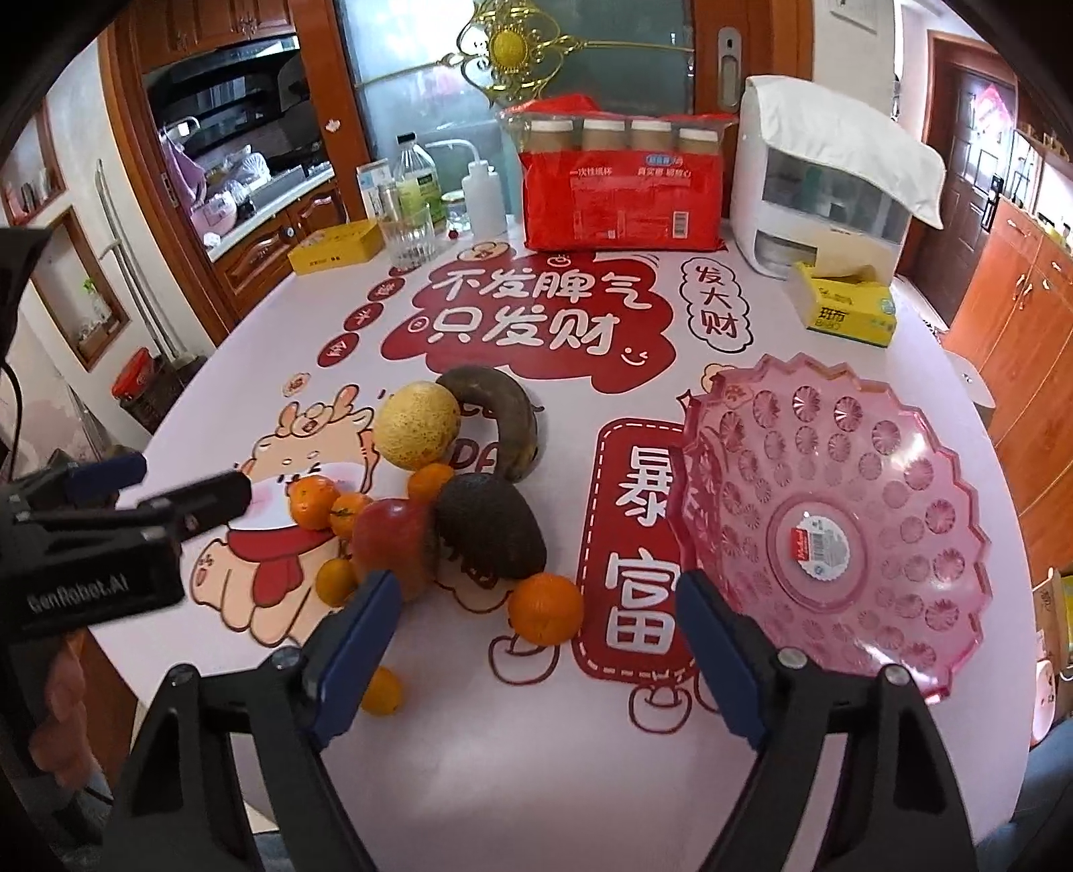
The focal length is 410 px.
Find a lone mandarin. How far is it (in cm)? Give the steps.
Location: (545, 609)
Edges: (507, 609), (583, 609)
Apparent size = 583 - 507 = 76 px
Physical size: about 4.4 cm
Depth = focal length * physical size / apparent size = 410 * 4.4 / 76 = 23.7 cm
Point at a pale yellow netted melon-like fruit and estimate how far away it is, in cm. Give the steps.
Location: (418, 424)
Edges: (394, 465), (439, 384)
Apparent size = sqrt((439 - 394)^2 + (465 - 384)^2) = 93 px
Physical size: about 7.0 cm
Depth = focal length * physical size / apparent size = 410 * 7.0 / 93 = 30.9 cm
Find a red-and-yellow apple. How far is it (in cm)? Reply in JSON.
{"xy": [396, 540], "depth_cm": 23.2}
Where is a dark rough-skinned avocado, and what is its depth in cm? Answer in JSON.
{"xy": [490, 527], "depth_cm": 24.5}
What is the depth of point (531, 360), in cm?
39.6
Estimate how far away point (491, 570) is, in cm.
25.0
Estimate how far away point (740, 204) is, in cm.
44.9
